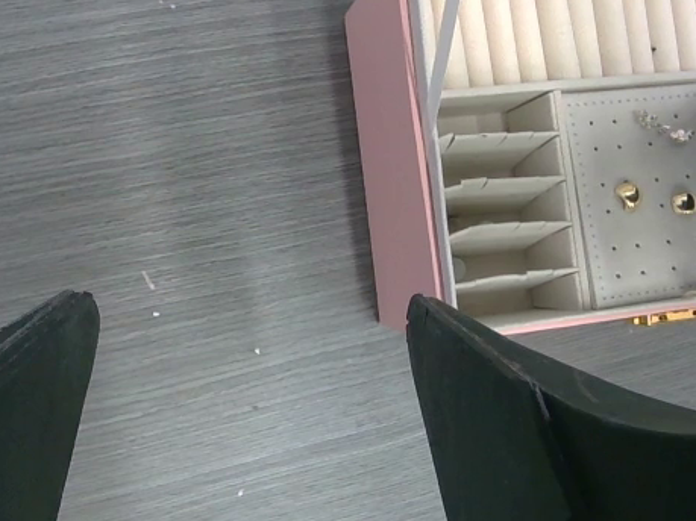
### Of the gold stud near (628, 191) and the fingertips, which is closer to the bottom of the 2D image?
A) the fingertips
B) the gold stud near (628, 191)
A

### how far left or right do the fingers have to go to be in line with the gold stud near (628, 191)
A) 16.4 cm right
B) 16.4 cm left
A

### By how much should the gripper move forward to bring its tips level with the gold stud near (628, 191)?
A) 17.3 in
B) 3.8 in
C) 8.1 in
B

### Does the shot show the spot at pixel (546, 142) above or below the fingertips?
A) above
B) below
A

